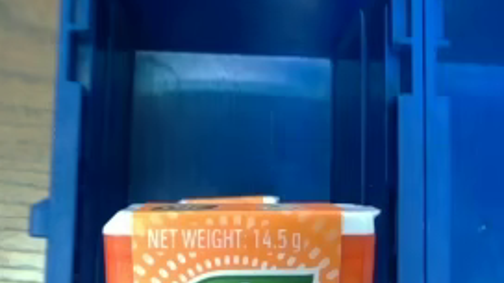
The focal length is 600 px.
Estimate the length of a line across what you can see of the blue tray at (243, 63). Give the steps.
True size ≈ 9.6 cm
Opposite edges: (52, 174), (421, 174)
Apparent size = 421 − 52 = 369 px
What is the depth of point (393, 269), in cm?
15.8
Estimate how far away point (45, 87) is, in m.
0.24
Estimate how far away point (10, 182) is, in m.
0.24
